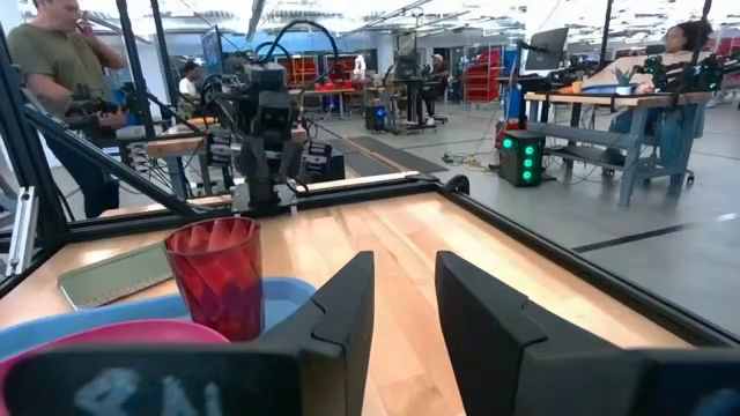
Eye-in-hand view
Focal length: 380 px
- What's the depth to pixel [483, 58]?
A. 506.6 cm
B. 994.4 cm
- A
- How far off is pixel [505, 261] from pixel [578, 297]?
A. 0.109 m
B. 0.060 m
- A
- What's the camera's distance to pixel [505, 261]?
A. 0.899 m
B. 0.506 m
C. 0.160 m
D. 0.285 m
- B
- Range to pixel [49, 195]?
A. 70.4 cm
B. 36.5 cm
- A
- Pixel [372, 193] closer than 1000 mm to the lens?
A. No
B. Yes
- B
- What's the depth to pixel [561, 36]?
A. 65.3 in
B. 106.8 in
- B
